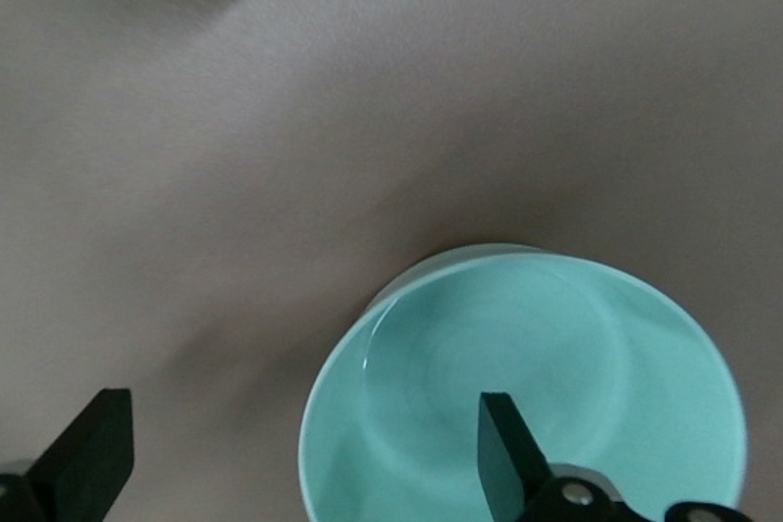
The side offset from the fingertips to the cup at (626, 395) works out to 10.3 cm right.
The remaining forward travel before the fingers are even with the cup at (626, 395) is 3.3 cm.
